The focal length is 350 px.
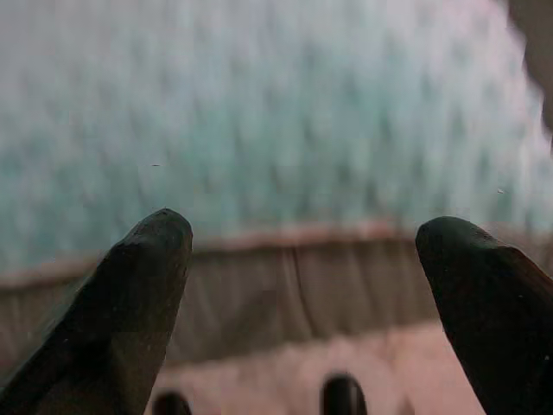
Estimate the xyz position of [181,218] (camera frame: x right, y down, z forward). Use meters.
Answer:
(-0.028, 0.004, 0.103)

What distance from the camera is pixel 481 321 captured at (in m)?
0.073

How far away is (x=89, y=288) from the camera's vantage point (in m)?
0.064

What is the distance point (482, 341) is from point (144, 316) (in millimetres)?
69

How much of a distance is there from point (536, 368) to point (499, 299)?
1.2 centimetres

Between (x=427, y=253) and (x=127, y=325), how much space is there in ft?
0.258

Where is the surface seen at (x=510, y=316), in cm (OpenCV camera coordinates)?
(4.3, 2.0, 6.4)

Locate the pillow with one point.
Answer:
(259, 111)

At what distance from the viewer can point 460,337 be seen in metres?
0.081

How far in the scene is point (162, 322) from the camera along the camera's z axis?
0.256 ft

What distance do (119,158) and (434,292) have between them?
0.145 meters

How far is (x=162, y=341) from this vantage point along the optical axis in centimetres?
7.9

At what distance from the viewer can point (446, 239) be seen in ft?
0.297

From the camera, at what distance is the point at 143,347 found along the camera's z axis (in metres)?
0.068

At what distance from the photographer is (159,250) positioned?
0.079 m
